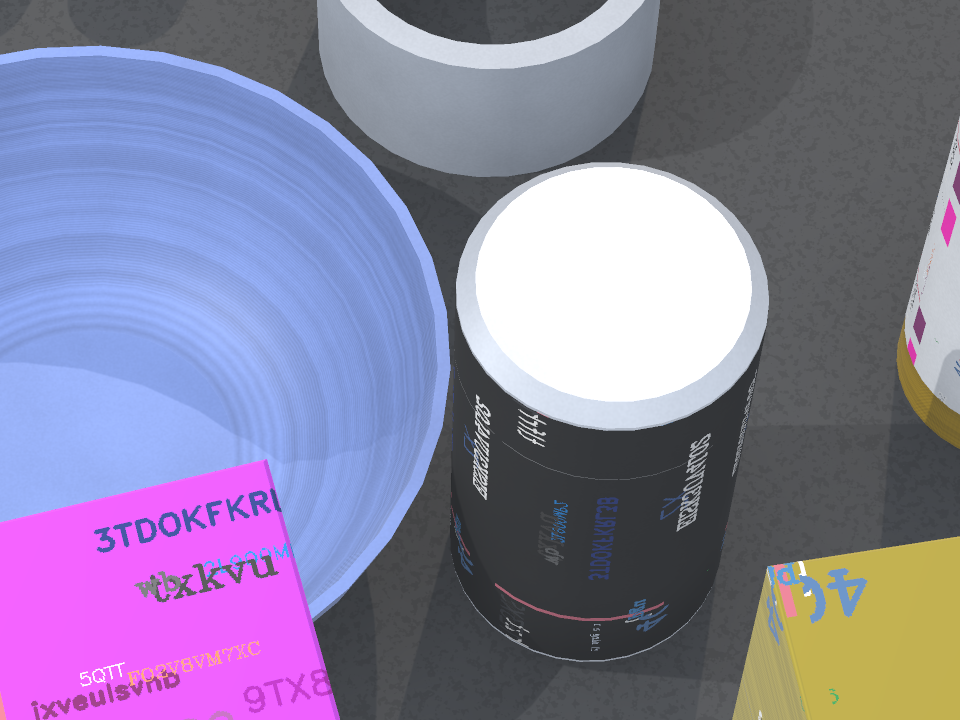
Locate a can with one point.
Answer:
(600, 405)

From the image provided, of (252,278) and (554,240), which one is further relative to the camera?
(252,278)

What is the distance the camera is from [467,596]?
71.1cm

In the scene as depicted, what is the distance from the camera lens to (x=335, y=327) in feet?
2.397

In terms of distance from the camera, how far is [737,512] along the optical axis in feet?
2.391

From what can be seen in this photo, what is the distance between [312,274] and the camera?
736 mm

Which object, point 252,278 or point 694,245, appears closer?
point 694,245

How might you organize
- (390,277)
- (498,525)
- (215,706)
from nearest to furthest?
(215,706) → (498,525) → (390,277)

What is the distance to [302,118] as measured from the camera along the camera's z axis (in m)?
0.722

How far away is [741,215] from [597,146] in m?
0.043

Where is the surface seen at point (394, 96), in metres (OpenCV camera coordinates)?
(-0.022, -0.068, 0.759)

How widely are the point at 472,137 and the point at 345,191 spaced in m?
0.053

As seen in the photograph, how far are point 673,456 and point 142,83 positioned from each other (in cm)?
19.1

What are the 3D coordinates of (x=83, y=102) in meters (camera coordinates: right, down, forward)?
(-0.099, -0.064, 0.739)

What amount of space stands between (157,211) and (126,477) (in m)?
0.071

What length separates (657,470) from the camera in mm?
624

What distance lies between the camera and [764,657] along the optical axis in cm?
53.7

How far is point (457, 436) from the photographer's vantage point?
659 mm
